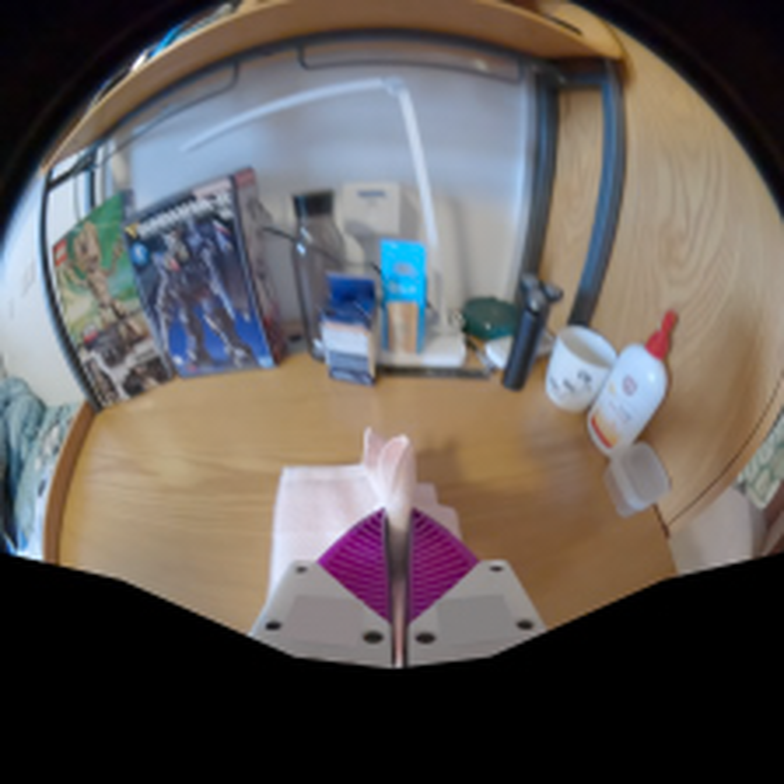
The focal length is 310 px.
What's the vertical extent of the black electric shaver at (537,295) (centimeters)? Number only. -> 16.1
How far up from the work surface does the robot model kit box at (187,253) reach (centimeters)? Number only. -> 29.0
